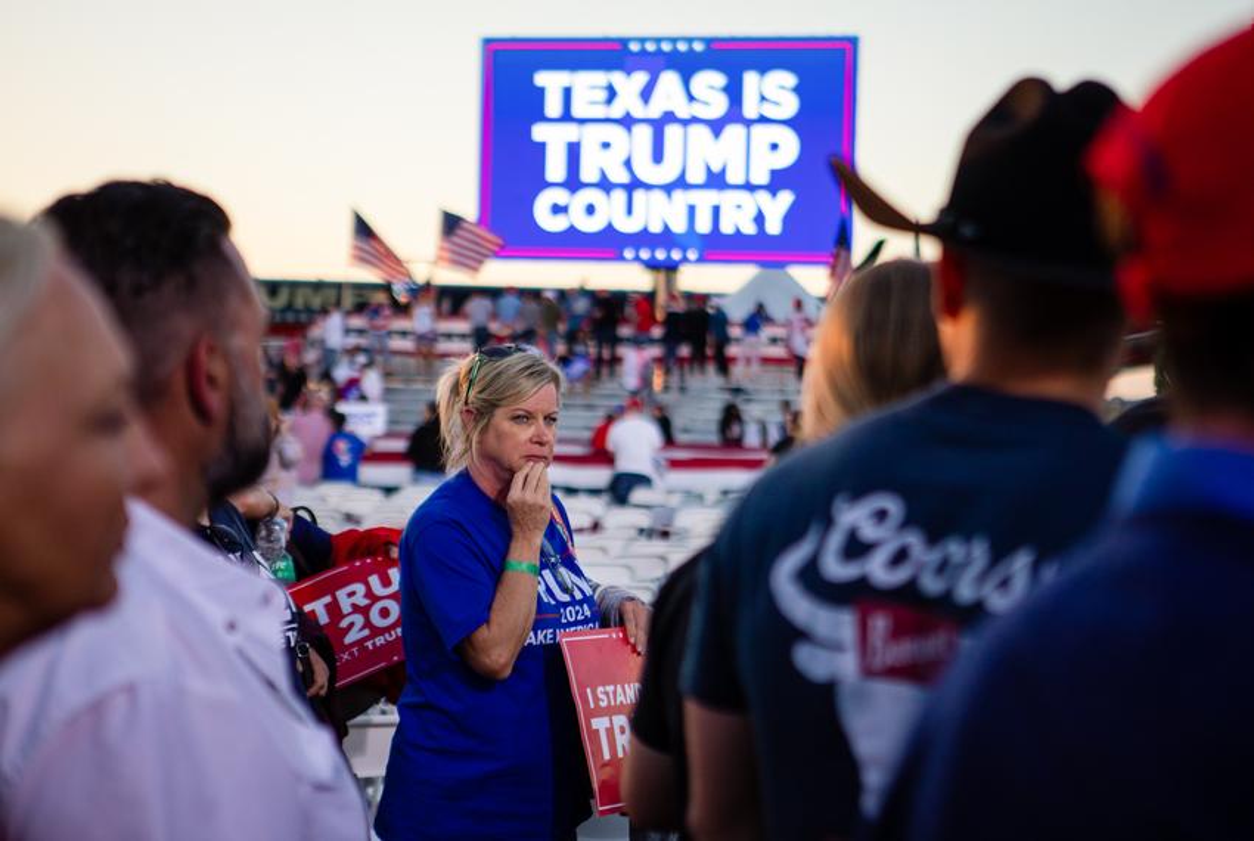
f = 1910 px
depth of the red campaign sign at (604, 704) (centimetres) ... 310.4
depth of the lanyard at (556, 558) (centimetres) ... 326.7
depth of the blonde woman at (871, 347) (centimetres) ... 228.2
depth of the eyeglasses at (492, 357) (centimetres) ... 341.1
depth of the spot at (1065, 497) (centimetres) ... 193.8
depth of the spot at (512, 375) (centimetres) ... 334.5
